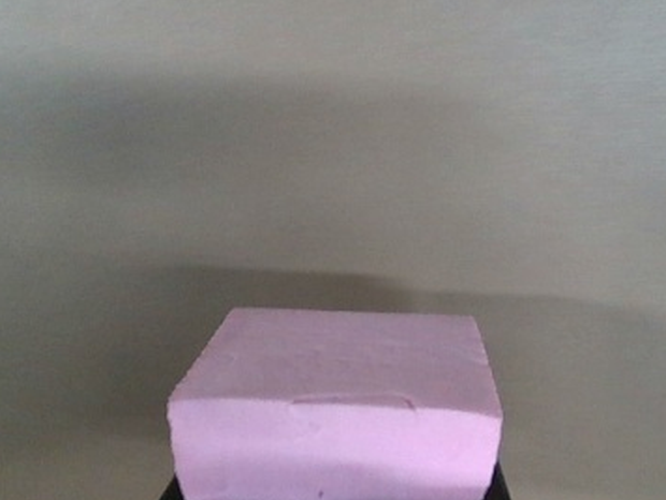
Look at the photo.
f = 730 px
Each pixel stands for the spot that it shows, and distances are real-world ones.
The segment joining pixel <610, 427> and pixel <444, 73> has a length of 13.3 centimeters.
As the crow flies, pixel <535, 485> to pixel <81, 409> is 16.4 centimeters.
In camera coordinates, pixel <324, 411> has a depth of 12.9 centimeters.
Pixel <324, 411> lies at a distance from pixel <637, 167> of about 14.6 centimeters.
